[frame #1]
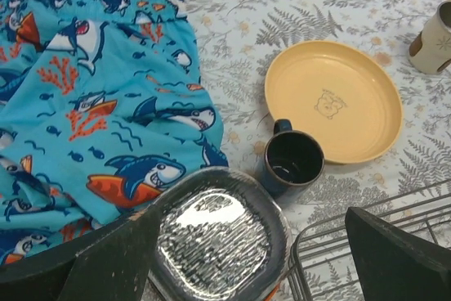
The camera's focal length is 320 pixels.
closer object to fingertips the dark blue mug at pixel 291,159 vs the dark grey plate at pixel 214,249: The dark grey plate
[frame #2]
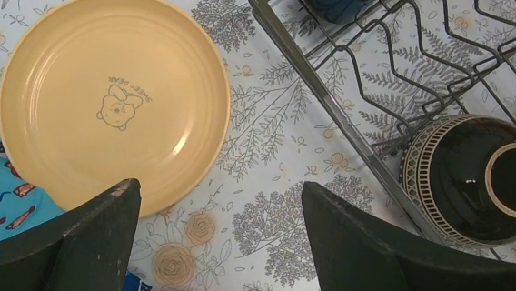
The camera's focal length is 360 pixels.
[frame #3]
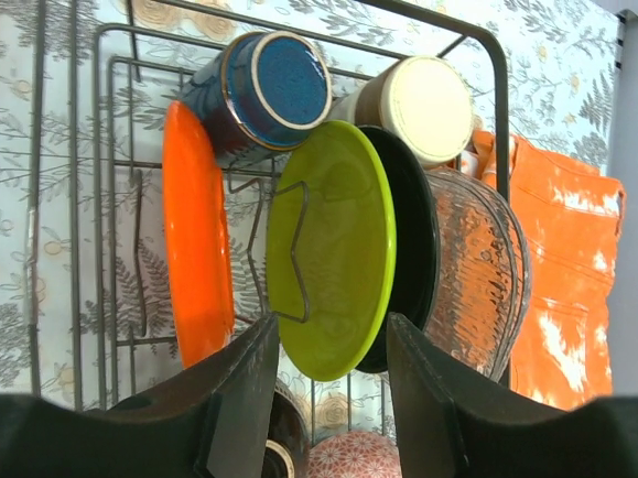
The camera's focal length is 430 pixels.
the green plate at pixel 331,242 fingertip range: 0.09 m
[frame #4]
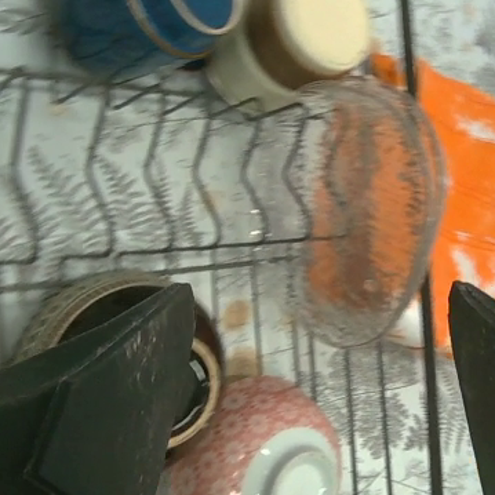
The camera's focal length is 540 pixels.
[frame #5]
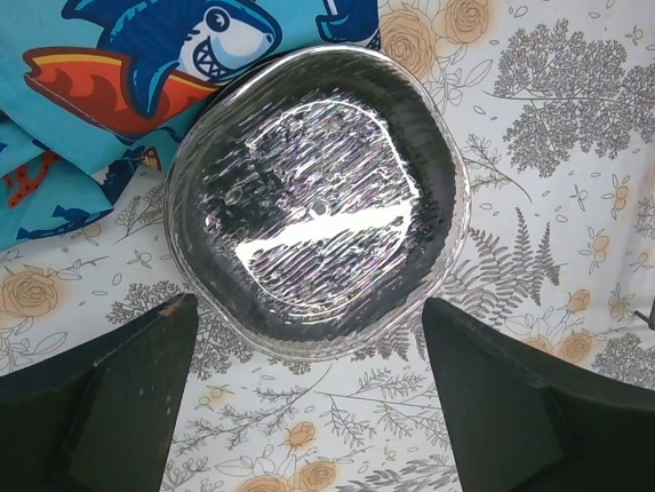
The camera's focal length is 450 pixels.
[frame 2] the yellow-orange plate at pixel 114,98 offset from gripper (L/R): 0.10 m left
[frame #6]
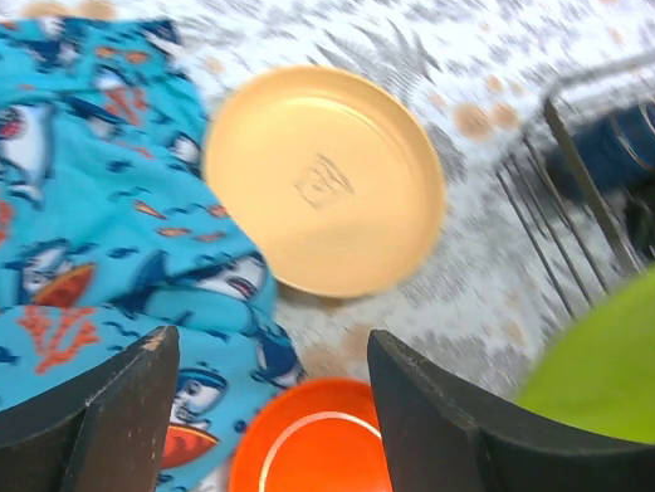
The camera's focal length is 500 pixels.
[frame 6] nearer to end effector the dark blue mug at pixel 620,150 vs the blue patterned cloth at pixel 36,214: The blue patterned cloth
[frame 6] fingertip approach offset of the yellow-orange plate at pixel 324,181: 0.24 m
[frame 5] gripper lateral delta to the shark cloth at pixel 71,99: 0.09 m left
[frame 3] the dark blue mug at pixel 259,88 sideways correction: 0.04 m left
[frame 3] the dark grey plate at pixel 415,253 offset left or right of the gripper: 0.04 m right
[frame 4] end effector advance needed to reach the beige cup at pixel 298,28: 0.18 m
